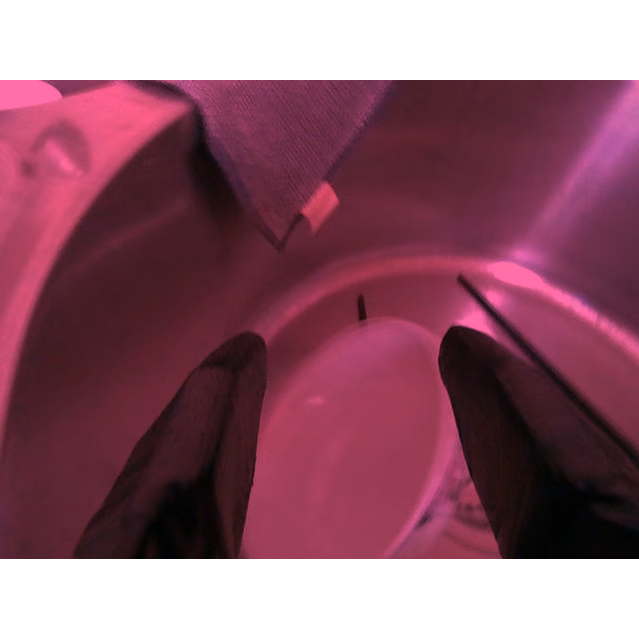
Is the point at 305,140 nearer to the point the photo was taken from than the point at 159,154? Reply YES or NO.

NO

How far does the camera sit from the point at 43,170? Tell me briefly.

11.7cm from the camera.

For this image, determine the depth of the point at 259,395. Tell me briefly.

9.5cm from the camera.

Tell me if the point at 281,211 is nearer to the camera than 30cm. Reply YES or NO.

YES

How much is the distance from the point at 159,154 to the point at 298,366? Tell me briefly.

20.2cm or so.

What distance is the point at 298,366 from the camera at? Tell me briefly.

Roughly 31.7cm.

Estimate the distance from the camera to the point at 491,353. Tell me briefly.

Maybe 8.1cm.

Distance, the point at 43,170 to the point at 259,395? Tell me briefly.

Roughly 9.2cm.

